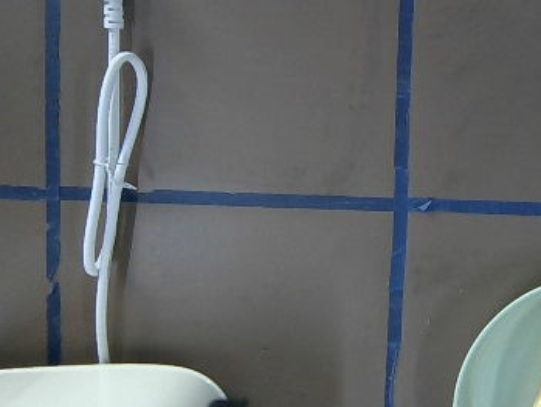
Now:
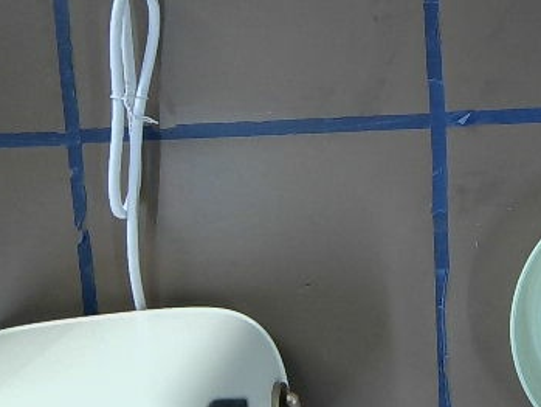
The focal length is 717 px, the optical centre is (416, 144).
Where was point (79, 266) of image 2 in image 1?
[47, 316]
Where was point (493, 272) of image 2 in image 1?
[441, 349]
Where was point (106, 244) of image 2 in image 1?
[75, 297]
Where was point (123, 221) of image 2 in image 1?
[94, 278]
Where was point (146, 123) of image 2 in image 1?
[125, 188]
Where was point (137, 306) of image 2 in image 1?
[100, 360]
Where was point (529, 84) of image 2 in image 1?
[487, 179]
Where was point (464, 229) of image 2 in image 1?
[417, 307]
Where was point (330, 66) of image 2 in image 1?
[305, 147]
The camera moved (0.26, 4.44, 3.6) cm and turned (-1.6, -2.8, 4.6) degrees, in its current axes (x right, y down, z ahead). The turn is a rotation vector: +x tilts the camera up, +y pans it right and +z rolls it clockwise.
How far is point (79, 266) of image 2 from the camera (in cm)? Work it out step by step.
In image 1: (47, 316)
Lens distortion: small
Corrected for the turn = (47, 316) rotated by (1.6, 2.8, -4.6) degrees = (106, 318)
Parallax in y = 318 - 266 = 52 px
Pixels from centre = 318 - 144 = 174 px
Depth = (focal length · move down - pixels from centre · move ahead) / parallax = (717 · 4.44 - 174 · 3.6) / 52 = (3183.48 - 626.4) / 52 = 2557.08 / 52 = 49.2 cm
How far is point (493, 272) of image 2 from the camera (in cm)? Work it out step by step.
In image 1: (441, 349)
Lens distortion: small
Corrected for the turn = (441, 349) rotated by (1.6, 2.8, -4.6) degrees = (491, 324)
Parallax in y = 324 - 272 = 52 px
Pixels from centre = 324 - 144 = 180 px
Depth = (focal length · move down - pixels from centre · move ahead) / parallax = (717 · 4.44 - 180 · 3.6) / 52 = (3183.48 - 648) / 52 = 2535.48 / 52 = 48.8 cm
